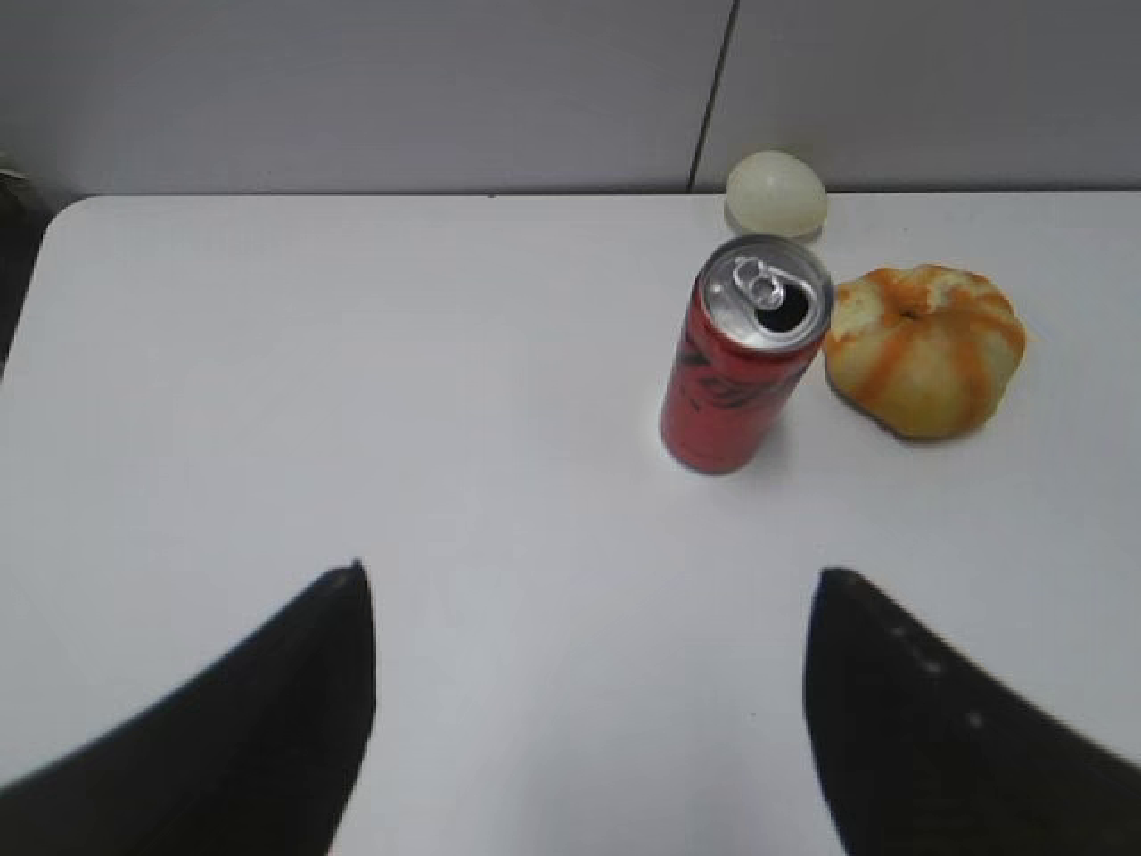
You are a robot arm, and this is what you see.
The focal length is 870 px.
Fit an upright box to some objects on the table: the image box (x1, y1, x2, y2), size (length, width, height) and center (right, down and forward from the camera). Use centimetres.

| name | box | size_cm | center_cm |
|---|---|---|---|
| red soda can | [660, 235, 834, 473] | [5.3, 5.3, 14.0] | [7.4, -2.4, 40.6] |

